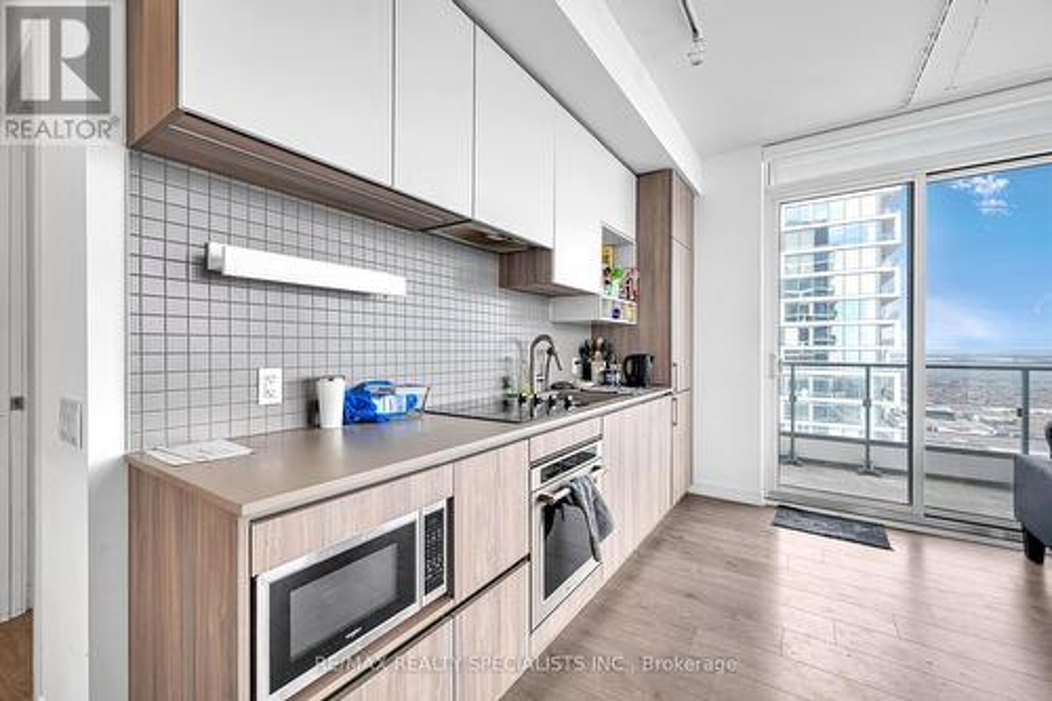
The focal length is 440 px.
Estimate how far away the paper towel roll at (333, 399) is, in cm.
147.1
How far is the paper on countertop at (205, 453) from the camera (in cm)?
111.4
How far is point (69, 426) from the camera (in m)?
1.116
